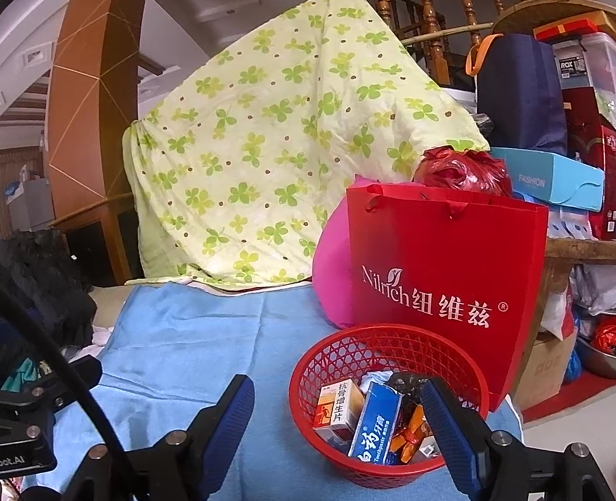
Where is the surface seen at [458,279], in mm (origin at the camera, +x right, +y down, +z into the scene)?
(199, 34, 351)

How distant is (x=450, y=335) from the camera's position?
37.8 centimetres

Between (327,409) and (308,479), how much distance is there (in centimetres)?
11.1

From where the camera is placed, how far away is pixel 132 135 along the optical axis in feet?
3.743

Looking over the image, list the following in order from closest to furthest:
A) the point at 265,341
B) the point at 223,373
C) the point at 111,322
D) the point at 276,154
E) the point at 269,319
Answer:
the point at 223,373
the point at 265,341
the point at 269,319
the point at 111,322
the point at 276,154

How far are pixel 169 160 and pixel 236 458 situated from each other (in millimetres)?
1209

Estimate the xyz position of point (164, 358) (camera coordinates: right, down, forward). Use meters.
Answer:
(-0.365, 0.252, 0.631)

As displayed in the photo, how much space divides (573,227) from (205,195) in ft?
4.204

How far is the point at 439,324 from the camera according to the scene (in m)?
0.388

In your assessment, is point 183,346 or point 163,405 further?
point 183,346

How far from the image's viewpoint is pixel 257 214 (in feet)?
3.941

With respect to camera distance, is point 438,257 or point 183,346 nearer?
point 438,257

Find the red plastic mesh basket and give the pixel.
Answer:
(331, 359)

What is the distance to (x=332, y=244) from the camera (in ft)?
2.325

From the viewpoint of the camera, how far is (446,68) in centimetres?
114.4

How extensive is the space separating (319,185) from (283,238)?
248 mm

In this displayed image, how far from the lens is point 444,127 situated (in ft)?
2.177

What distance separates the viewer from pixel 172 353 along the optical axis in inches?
25.71
